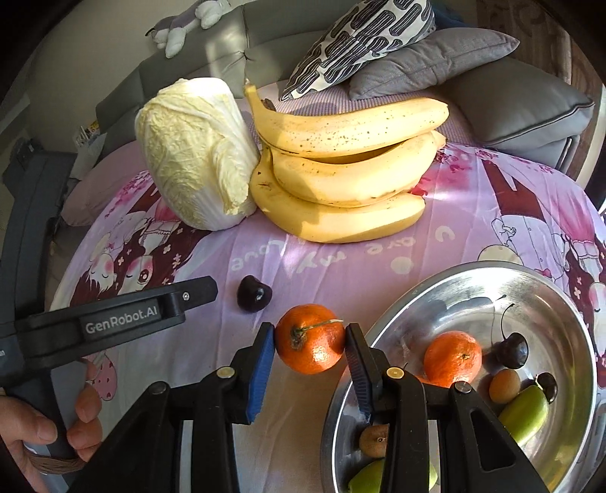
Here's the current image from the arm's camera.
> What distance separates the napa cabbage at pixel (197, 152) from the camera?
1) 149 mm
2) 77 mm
1)
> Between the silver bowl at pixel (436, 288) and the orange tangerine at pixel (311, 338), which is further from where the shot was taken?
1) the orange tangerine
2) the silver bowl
2)
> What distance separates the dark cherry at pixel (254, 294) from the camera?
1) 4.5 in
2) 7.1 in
2)
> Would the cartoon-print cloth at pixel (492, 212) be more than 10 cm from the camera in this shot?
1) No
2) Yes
2)
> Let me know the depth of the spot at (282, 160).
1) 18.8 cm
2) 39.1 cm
1)
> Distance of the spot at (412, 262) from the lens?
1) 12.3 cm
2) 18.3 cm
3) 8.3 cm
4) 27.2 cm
2)
